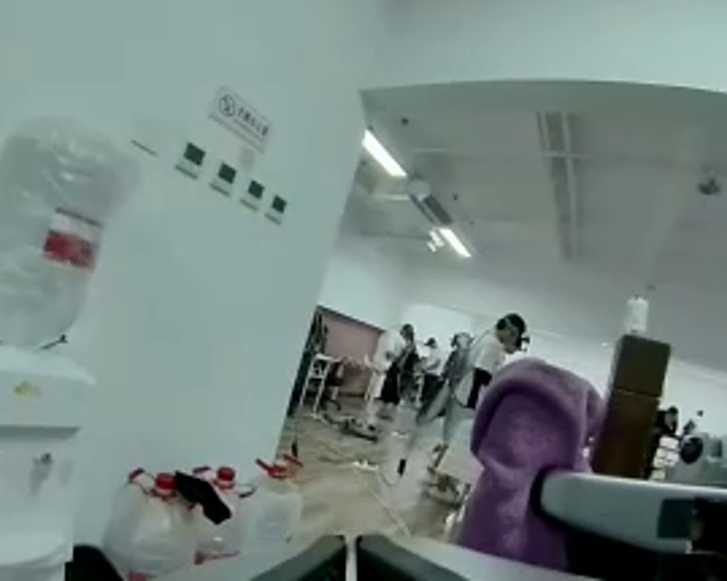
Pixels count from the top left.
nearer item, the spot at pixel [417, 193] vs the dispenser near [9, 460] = The dispenser near [9, 460].
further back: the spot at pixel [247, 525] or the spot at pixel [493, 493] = The spot at pixel [247, 525].
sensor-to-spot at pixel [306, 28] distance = 4.7 ft.
